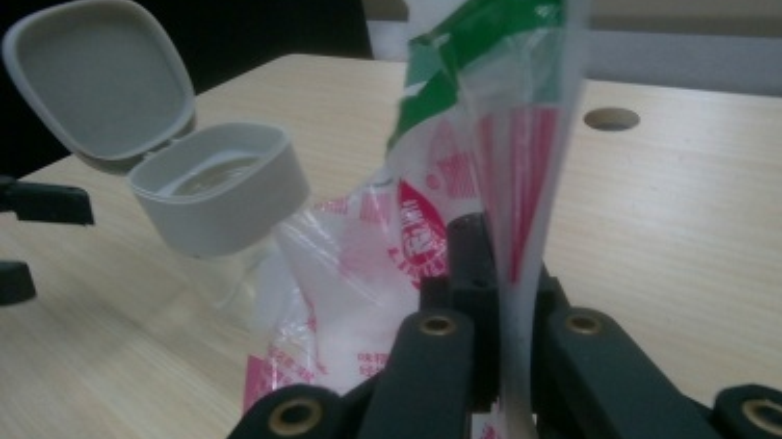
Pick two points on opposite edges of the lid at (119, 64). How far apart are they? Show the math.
Actual size ≈ 7.7 cm
Edges: (39, 117), (164, 35)
Apparent size = √((164 - 39)² + (117 - 35)²) = 149 px
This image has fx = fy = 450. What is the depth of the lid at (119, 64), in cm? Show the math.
Depth = focal length × actual size / apparent size = 450 × 7.7 / 149 = 23.3 cm
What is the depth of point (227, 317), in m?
0.287
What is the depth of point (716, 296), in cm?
25.0
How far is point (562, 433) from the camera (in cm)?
6.7
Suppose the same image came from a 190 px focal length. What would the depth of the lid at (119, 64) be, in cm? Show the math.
Depth = focal length × actual size / apparent size = 190 × 7.7 / 149 = 9.8 cm
